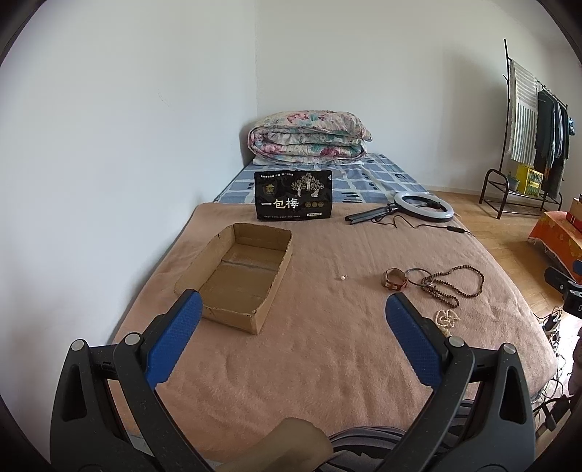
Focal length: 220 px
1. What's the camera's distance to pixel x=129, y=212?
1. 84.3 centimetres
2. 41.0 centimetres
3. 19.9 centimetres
2
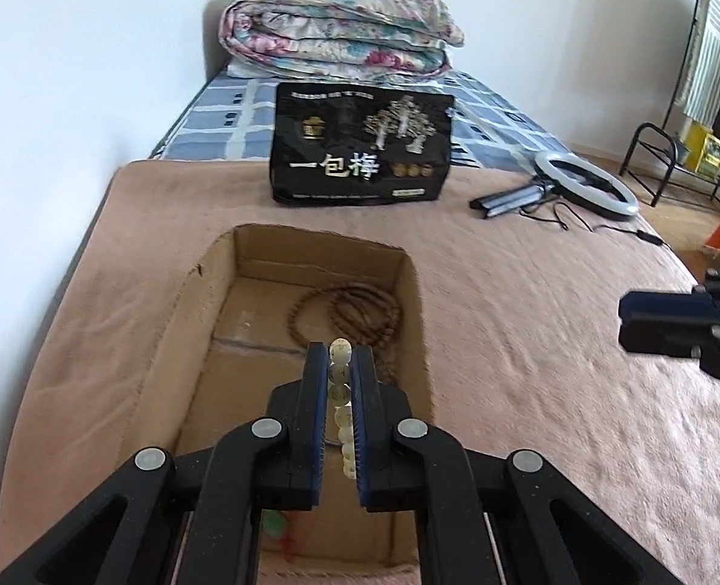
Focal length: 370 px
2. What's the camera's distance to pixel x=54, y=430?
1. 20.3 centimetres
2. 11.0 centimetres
1
